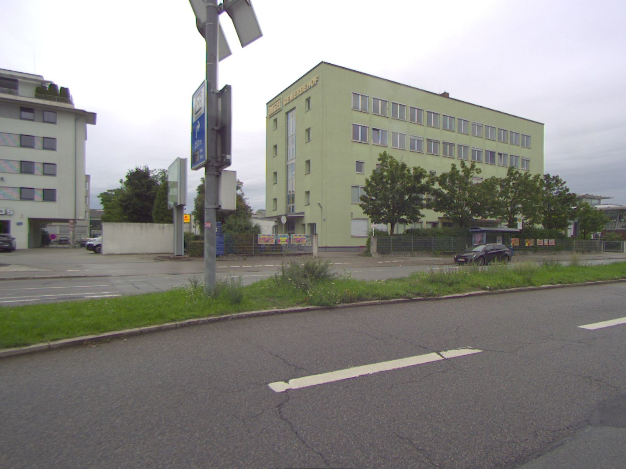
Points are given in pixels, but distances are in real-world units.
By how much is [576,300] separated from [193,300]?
341 inches

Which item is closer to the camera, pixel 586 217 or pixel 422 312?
pixel 422 312

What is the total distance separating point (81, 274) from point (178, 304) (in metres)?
12.3

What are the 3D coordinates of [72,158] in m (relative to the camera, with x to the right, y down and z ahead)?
(-26.98, -8.23, 43.43)

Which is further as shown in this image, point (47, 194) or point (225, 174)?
point (47, 194)

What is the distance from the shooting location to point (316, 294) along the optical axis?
7893 mm

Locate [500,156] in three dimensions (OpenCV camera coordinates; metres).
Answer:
(27.52, -10.95, 56.30)

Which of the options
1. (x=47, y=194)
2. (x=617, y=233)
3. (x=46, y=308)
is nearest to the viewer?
(x=46, y=308)

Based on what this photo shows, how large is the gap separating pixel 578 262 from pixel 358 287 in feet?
42.5

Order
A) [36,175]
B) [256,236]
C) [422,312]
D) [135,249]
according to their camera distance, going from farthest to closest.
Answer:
[36,175] → [135,249] → [256,236] → [422,312]

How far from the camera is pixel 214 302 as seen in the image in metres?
6.83

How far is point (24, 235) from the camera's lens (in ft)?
135

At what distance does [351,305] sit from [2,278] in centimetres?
1471

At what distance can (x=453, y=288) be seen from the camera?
1006 centimetres

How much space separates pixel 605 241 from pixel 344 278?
63.7 m

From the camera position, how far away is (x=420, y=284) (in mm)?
9575

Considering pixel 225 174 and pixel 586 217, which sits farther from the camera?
pixel 586 217

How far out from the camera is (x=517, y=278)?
36.4ft

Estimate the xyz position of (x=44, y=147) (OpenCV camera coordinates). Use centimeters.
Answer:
(-2915, -910, 4212)

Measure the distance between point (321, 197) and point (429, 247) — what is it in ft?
39.6

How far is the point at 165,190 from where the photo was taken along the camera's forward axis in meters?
35.3

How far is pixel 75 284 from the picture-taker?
40.6ft

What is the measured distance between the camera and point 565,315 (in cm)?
738
